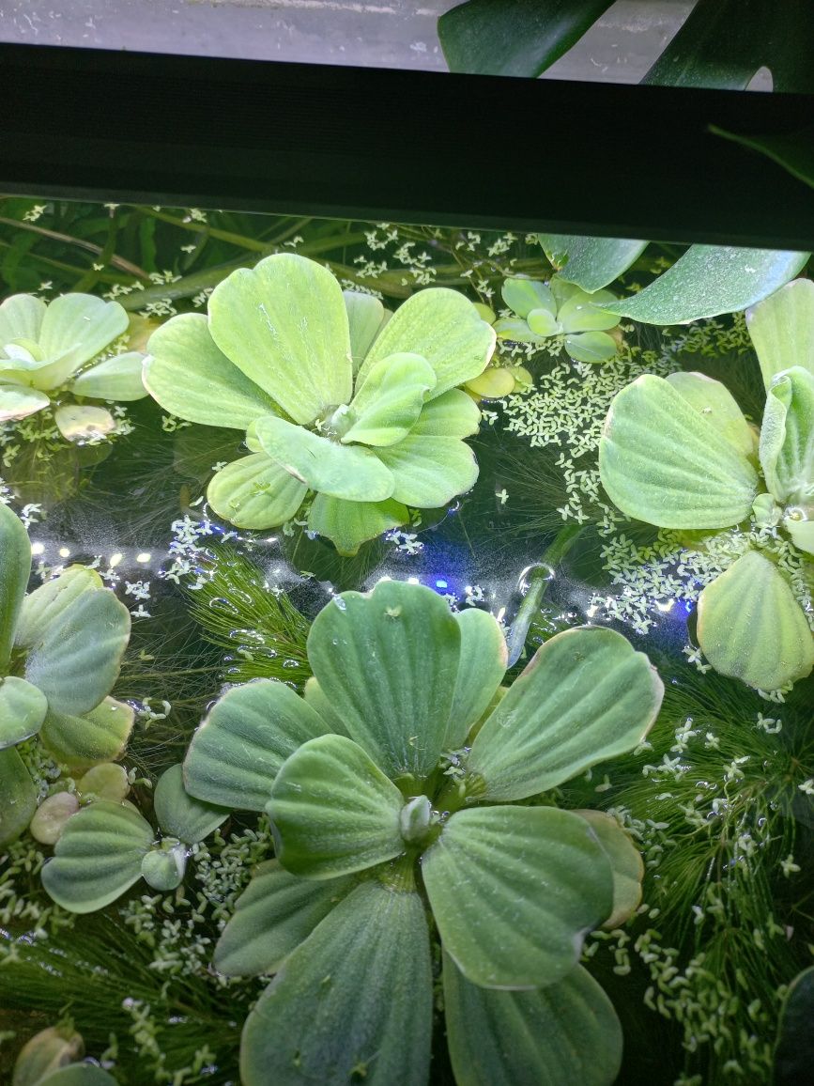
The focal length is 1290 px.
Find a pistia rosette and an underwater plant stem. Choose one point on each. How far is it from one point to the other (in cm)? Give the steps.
Pistia rosette: pixel (327, 396), depth ≈ 35.7 cm
Underwater plant stem: pixel (538, 589), depth ≈ 33.6 cm
Offset across the image ≈ 7.7 cm
Depth offset = 35.7 - 33.6 = 2.1 cm
Total distance = sqrt(offset across the image^2 + depth offset^2) = sqrt(7.7^2 + 2.1^2) = 8.0 cm
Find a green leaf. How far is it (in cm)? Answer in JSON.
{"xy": [567, 714], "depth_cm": 29.6}
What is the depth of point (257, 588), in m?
0.335
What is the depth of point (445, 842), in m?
0.281
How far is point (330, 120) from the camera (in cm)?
35.3
